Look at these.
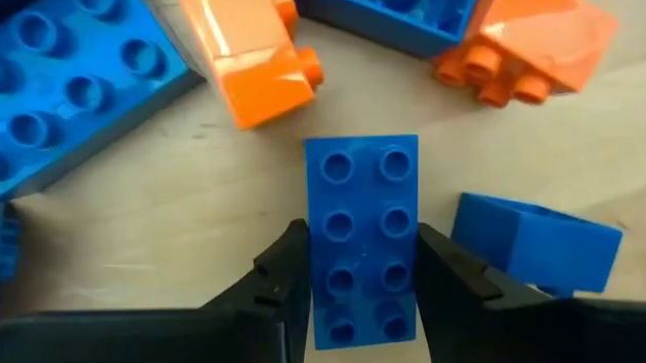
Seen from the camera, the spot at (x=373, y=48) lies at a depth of 10.7 centimetres.
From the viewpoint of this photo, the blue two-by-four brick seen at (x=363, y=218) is 9.4 centimetres away.
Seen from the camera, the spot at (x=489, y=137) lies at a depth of 11.5 centimetres.
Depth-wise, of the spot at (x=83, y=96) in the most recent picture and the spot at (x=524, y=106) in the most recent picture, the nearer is the spot at (x=83, y=96) in the most recent picture.
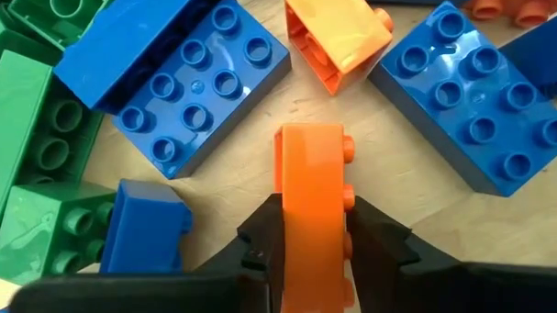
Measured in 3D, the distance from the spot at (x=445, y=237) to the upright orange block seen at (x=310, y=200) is 6.5 centimetres.
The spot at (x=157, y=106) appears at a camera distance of 10.7 centimetres.
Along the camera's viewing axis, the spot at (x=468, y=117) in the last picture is 9.9 centimetres out.
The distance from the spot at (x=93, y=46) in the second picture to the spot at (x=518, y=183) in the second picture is 14.8 centimetres.
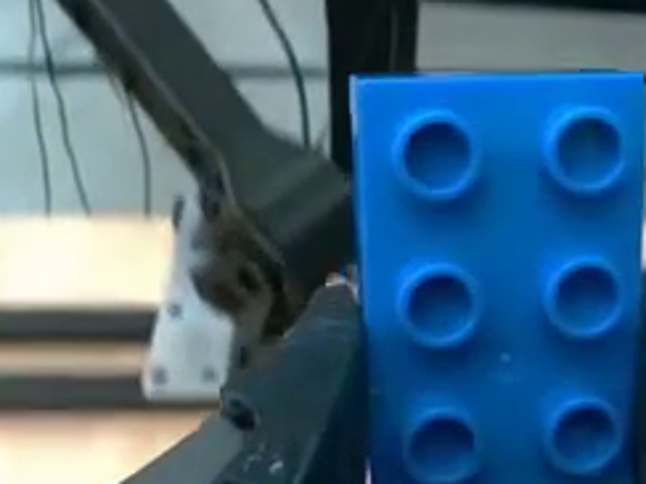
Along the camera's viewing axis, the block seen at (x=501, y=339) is 9.3 centimetres out.
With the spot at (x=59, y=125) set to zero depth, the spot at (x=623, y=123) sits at -213.5 centimetres.
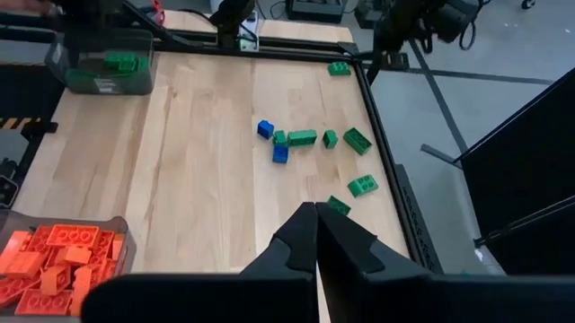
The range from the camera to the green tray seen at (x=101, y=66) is 67.2 centimetres.
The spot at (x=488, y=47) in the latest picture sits 279.2 centimetres from the camera.
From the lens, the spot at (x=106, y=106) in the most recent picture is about 64.2 centimetres away.
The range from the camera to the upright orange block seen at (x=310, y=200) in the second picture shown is 9.0 centimetres.
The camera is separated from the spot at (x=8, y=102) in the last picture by 60.1 centimetres.
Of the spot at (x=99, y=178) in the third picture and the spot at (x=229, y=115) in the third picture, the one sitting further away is the spot at (x=99, y=178) in the third picture.
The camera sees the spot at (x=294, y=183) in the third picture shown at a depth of 45.2 centimetres.
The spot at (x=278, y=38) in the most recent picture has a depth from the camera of 84.5 centimetres.
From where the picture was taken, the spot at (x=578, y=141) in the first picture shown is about 11.9 centimetres away.
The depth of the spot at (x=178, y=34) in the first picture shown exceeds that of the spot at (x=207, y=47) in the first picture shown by 2.7 centimetres.
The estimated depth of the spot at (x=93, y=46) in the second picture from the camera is 9.8 centimetres.
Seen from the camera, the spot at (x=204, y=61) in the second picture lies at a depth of 10.4 centimetres.
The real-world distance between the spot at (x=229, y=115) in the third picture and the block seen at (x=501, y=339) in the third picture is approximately 37.2 centimetres.
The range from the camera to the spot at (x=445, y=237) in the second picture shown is 11.6 centimetres.
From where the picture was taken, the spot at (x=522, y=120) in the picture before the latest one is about 8.8 centimetres away.
